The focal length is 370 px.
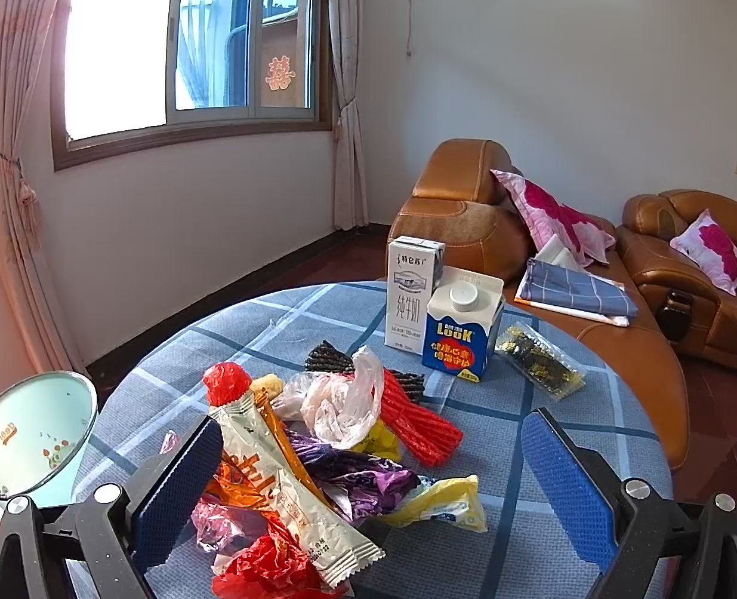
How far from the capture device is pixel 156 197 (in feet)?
4.360

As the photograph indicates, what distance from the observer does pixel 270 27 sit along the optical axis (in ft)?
5.653

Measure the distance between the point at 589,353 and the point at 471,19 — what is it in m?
2.601

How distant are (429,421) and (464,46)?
2665 mm

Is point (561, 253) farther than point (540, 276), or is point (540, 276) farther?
point (561, 253)

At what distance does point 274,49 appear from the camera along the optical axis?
1.825 metres

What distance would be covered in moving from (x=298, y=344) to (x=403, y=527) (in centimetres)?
27.0

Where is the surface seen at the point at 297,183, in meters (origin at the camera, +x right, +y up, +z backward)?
(-0.445, 0.730, -2.211)

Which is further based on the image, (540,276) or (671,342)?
(671,342)

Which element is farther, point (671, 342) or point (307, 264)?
point (307, 264)

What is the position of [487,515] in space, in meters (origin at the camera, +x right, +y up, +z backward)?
(0.091, -0.165, -0.237)

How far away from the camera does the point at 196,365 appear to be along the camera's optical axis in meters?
0.393

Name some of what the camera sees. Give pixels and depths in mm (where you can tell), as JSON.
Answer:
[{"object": "long white snack wrapper", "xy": [290, 487], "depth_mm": 188}, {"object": "bin", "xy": [33, 436]}, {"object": "tall white milk carton", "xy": [410, 296], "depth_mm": 416}, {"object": "crumpled red bag", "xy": [266, 574], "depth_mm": 132}, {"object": "purple foil wrapper", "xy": [355, 478], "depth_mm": 203}, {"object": "clear plastic bag", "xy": [341, 404]}]

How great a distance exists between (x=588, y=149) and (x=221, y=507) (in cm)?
268.0

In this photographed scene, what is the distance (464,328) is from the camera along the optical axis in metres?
0.378

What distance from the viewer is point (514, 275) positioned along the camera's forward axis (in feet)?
4.047

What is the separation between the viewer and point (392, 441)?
11.22 inches

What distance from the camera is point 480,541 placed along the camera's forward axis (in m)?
0.216
